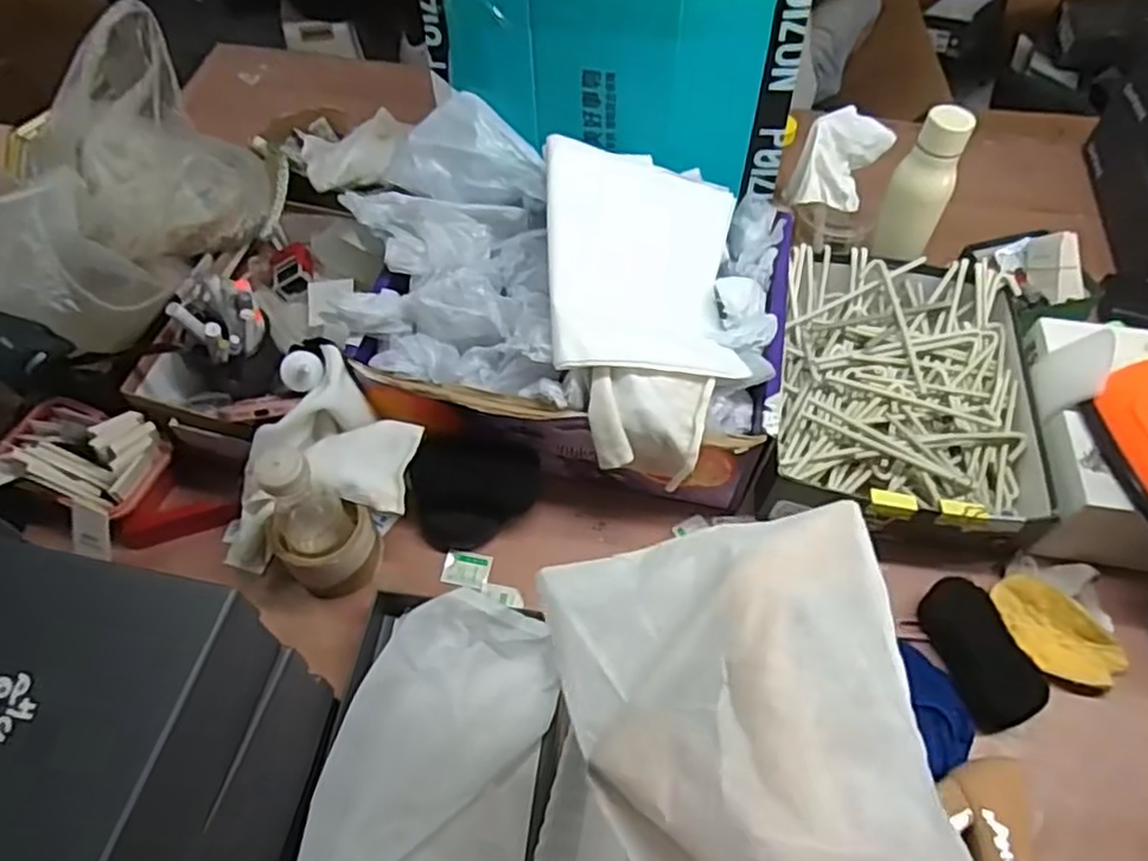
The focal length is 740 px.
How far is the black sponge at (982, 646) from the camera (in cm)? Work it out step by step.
Endpoints: (940, 578), (1023, 722)
Physical span ≈ 15.2 cm
Apparent span = √((1023 - 940)² + (722 - 578)²) = 166 px
Distance = focal length · physical span / apparent span = 740 · 15.2 / 166 = 67.8 cm
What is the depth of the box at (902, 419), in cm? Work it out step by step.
Endpoints: (908, 262), (908, 541)
Physical span ≈ 29.5 cm
Apparent span = 541 - 262 = 279 px
Distance = focal length · physical span / apparent span = 740 · 29.5 / 279 = 78.2 cm
